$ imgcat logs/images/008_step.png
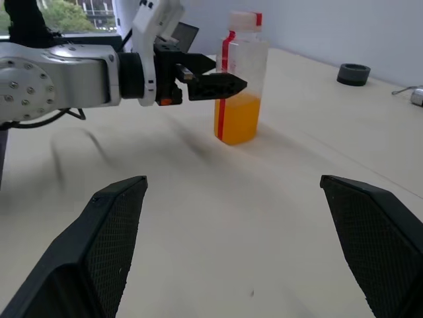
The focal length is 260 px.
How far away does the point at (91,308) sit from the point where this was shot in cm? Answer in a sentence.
Measured from the camera, the point at (91,308) is 6.1 cm away.
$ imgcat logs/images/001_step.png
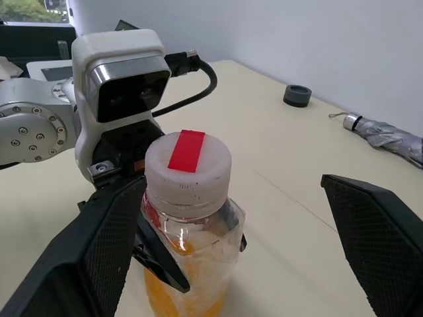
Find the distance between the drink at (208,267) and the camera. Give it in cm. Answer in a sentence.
The distance between the camera and the drink at (208,267) comes out to 14.5 cm.
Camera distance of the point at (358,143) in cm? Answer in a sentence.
The range from the camera to the point at (358,143) is 53.2 cm.
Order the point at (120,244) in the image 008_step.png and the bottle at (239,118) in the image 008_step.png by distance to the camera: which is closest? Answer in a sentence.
Between the point at (120,244) in the image 008_step.png and the bottle at (239,118) in the image 008_step.png, the one that comes first in depth is the point at (120,244) in the image 008_step.png.
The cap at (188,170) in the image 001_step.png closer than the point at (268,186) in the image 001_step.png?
yes
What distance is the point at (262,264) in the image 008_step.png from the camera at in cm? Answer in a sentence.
The z-distance from the camera to the point at (262,264) in the image 008_step.png is 20.7 cm.
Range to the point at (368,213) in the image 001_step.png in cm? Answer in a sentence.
Seen from the camera, the point at (368,213) in the image 001_step.png lies at a depth of 7.5 cm.
